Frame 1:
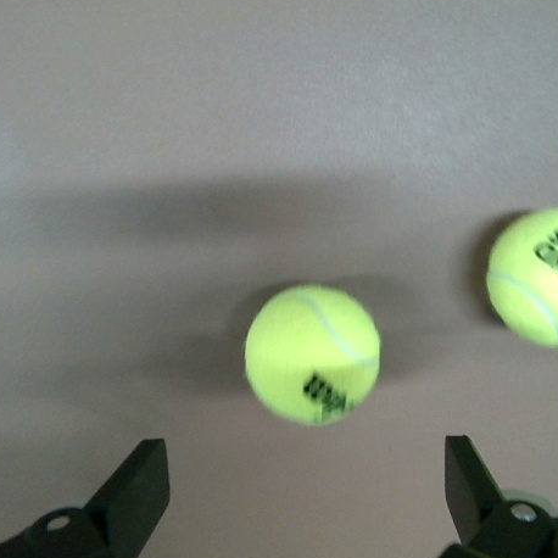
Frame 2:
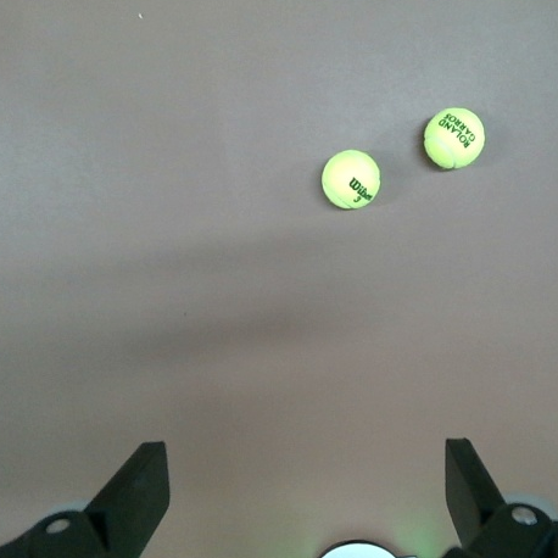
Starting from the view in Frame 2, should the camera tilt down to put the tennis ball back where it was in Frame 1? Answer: no
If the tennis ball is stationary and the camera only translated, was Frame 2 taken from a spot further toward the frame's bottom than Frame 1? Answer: yes
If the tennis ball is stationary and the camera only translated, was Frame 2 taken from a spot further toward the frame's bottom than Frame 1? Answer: yes
